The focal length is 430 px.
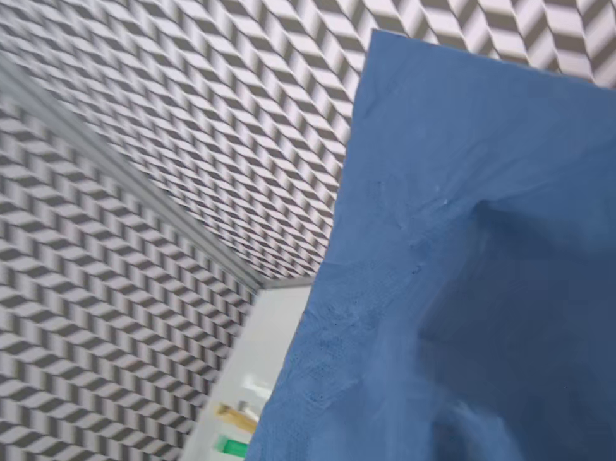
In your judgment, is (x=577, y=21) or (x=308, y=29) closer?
(x=577, y=21)

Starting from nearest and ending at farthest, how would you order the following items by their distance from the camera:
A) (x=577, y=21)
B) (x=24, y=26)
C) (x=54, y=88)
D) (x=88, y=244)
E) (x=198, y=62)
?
(x=577, y=21), (x=198, y=62), (x=24, y=26), (x=54, y=88), (x=88, y=244)

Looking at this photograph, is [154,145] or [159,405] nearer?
[154,145]

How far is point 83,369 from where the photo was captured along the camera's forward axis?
77.5cm

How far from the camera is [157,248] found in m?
0.886

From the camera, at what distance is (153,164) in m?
0.728

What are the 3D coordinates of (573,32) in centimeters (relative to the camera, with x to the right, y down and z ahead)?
(22.3, -15.3, 34.0)

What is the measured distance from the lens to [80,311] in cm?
78.5

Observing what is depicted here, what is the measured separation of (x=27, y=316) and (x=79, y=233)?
0.148 m

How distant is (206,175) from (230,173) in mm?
48

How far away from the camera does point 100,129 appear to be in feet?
2.374

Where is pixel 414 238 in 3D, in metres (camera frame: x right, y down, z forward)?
(0.044, 0.003, 0.165)

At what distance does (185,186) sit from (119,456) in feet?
1.563

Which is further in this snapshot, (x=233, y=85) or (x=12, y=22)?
(x=12, y=22)

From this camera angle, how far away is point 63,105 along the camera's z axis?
71.5 cm

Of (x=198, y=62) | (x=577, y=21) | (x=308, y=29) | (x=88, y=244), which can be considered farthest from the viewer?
(x=88, y=244)

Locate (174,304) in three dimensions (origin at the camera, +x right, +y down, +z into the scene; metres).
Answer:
(-0.266, 0.146, 0.899)

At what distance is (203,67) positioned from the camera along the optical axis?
1.762 ft

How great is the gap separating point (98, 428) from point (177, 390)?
0.144 metres

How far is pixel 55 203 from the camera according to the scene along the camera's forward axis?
0.776 meters

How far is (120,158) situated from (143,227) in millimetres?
147

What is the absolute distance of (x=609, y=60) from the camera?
1.125 feet

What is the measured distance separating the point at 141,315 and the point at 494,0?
76.6 centimetres
